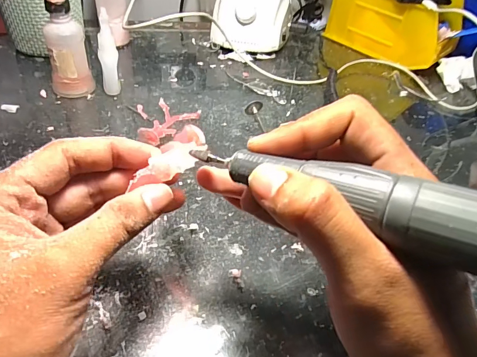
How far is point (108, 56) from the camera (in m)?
0.379
